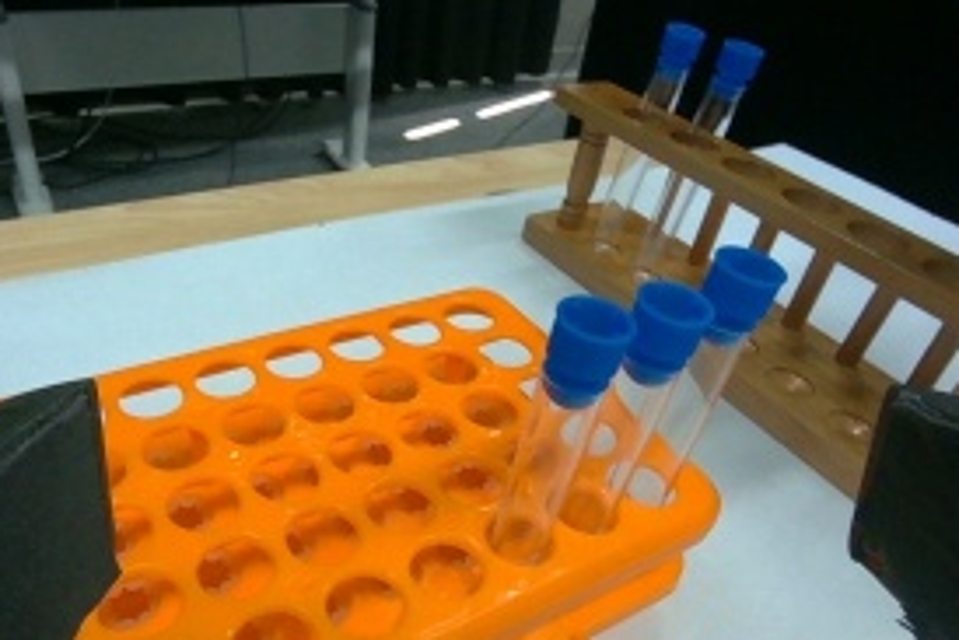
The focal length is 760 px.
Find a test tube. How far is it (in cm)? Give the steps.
Location: (593, 330)
Edge pixels: (526, 420), (586, 439)
Apparent span = sqrt((586 - 526)**2 + (439 - 420)**2) = 63 px
True span ~ 1.4 cm
Depth = focal length * true span / apparent span = 760 * 1.4 / 63 = 16.9 cm
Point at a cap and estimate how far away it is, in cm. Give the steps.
Location: (673, 309)
Edge pixels: (662, 383), (677, 286)
Apparent span = sqrt((677 - 662)**2 + (383 - 286)**2) = 98 px
True span ~ 2.1 cm
Depth = focal length * true span / apparent span = 760 * 2.1 / 98 = 16.3 cm
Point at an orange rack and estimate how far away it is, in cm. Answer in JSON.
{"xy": [313, 613], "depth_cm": 17.0}
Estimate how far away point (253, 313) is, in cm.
34.3
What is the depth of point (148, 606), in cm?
17.4
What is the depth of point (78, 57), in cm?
150.8
